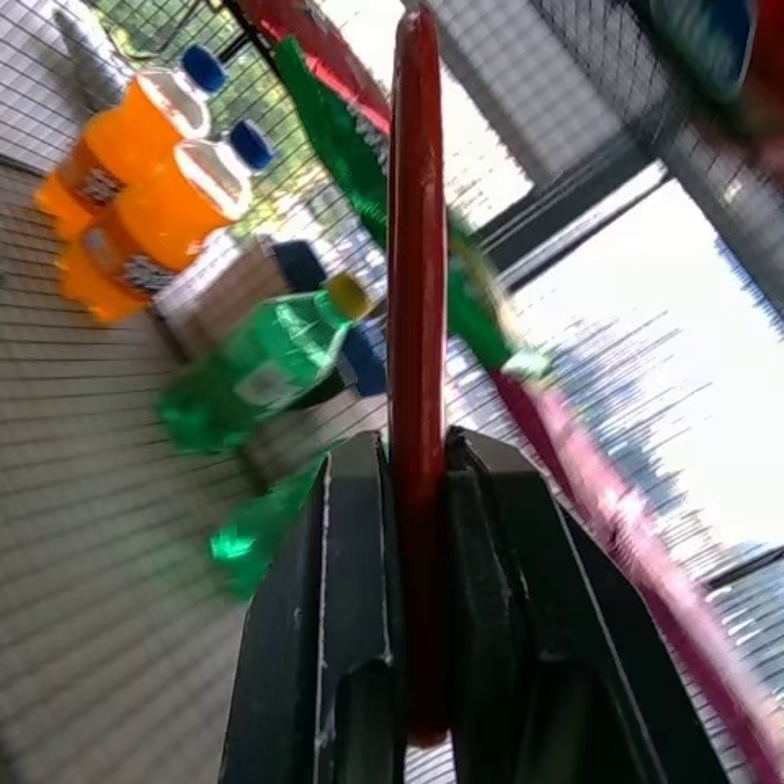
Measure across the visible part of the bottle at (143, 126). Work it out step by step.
Actual size ≈ 14.6 cm
Endpoints: (40, 207), (222, 65)
Size in the image = √((222 − 40)² + (207 − 65)²) = 231 px
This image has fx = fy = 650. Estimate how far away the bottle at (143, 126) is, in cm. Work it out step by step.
Distance = focal length × actual size ÷ size in the image = 650 × 14.6 ÷ 231 = 41.1 cm
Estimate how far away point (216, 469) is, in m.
0.431
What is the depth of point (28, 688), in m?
0.241
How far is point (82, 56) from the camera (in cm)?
62.8
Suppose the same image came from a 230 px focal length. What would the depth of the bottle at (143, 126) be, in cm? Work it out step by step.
Distance = focal length × actual size ÷ size in the image = 230 × 14.6 ÷ 231 = 14.5 cm
